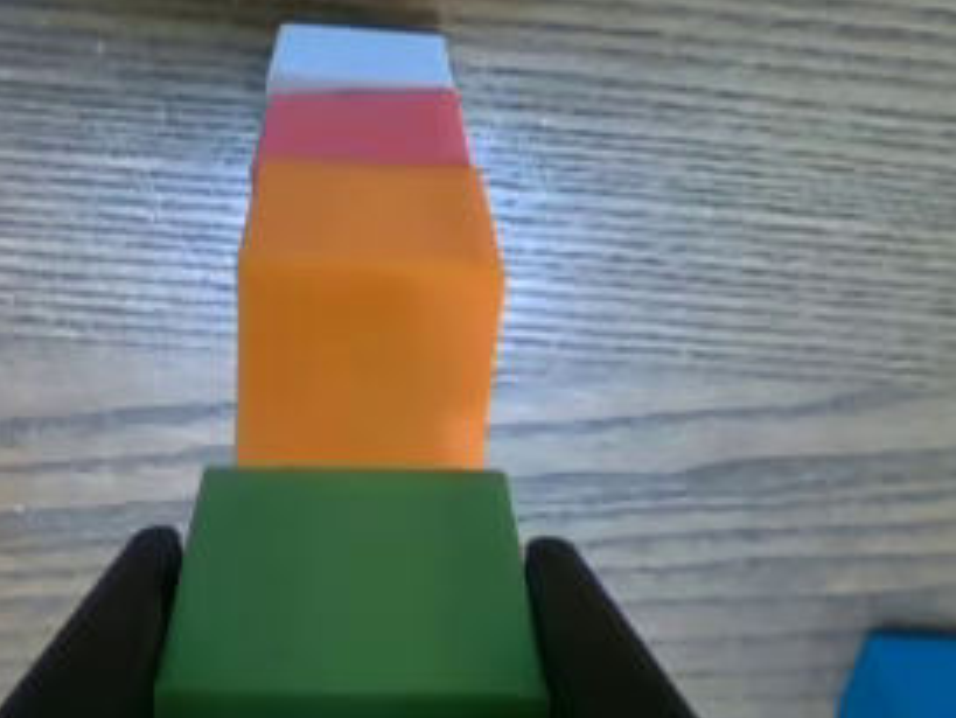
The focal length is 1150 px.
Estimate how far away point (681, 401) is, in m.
0.207
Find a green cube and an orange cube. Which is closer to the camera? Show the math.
Green cube: pixel (355, 677), depth: about 7.5 cm
Orange cube: pixel (369, 239), depth: about 11.6 cm
Depths: 7.5 < 11.6
Closer: green cube
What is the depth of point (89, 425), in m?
0.210
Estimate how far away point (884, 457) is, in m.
0.211
